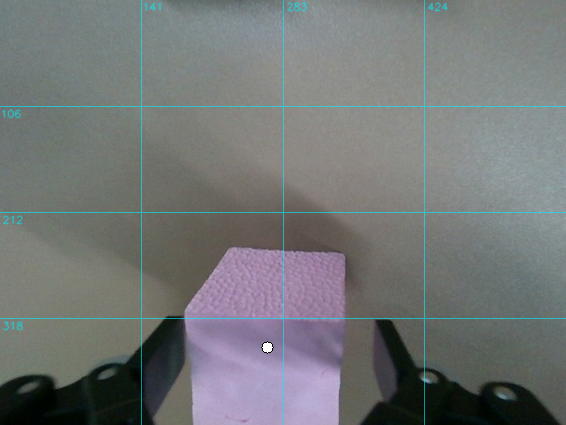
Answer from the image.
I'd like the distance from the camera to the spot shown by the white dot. Its depth is about 13.3 centimetres.
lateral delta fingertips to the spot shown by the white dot 0.2 centimetres to the left.
